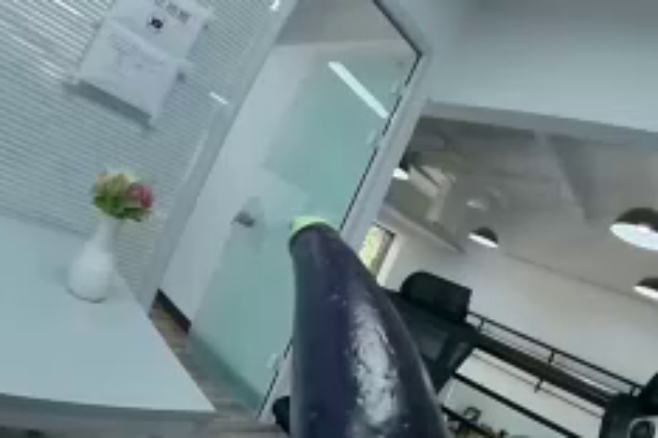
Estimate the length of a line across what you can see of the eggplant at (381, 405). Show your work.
True size: about 4.2 cm
Opposite edges: (289, 409), (435, 403)
Size in pixels = sqrt((435 - 289)^2 + (409 - 403)^2) = 146 px
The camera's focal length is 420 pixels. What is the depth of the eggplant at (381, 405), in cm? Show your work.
Depth = focal length * true size / size in pixels = 420 * 4.2 / 146 = 12.1 cm
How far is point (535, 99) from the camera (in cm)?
213.7
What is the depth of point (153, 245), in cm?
157.5
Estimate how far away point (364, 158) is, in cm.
243.2
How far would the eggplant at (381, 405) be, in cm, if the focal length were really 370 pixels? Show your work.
Depth = focal length * true size / size in pixels = 370 * 4.2 / 146 = 10.6 cm
